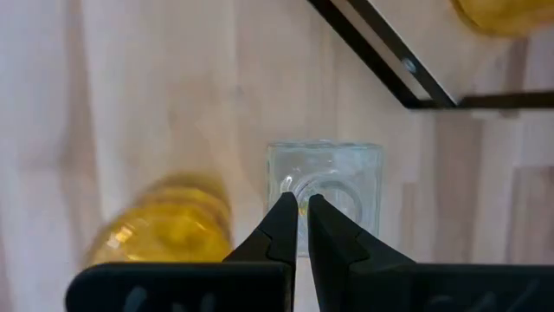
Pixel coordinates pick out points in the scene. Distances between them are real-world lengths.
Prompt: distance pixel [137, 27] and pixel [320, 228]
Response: 16.4 cm

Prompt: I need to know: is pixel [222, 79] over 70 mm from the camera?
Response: yep

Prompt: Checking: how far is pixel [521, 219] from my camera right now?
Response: 23.8 cm

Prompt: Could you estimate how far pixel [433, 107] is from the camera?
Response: 18.1 cm

